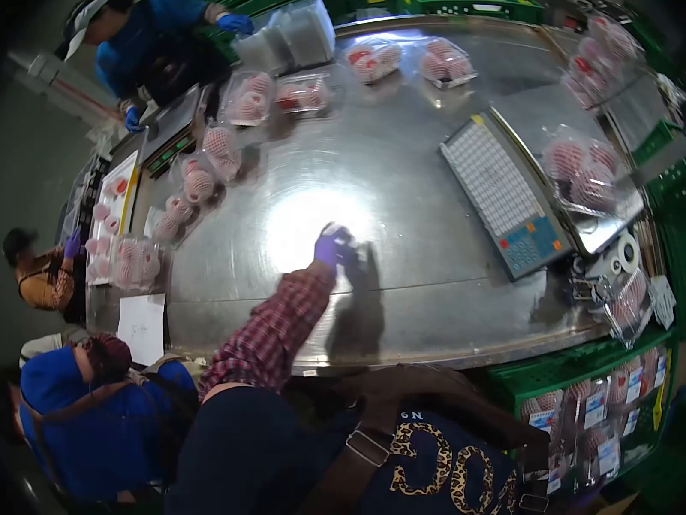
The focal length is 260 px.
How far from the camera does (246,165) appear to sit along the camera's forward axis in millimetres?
698

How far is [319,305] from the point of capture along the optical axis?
398 mm

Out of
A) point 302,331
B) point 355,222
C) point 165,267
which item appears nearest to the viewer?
point 302,331

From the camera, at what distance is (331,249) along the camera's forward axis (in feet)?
1.530

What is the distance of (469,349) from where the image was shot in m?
0.473

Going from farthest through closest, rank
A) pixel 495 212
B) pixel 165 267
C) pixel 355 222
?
pixel 165 267
pixel 355 222
pixel 495 212

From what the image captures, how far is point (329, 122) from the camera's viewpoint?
682mm

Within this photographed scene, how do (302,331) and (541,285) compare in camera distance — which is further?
(541,285)

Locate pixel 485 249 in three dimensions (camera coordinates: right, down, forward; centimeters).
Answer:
(29.9, -1.9, 49.6)

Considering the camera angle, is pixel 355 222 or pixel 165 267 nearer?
pixel 355 222

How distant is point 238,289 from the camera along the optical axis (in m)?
0.636

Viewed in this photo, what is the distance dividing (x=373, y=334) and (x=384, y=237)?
0.207 meters

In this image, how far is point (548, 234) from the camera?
359 millimetres

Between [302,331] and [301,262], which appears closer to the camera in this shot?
[302,331]

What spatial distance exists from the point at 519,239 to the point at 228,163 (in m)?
0.724

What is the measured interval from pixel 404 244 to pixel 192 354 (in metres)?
0.672

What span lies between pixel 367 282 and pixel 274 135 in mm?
518

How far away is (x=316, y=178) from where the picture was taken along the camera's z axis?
25.54 inches

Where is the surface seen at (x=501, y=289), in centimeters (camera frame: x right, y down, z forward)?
(32.7, 6.4, 47.1)

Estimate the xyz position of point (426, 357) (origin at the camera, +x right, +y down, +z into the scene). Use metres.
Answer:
(0.170, 0.204, 0.494)

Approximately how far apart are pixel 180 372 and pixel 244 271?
320 millimetres

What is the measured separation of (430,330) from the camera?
500mm

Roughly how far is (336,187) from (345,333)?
1.119ft
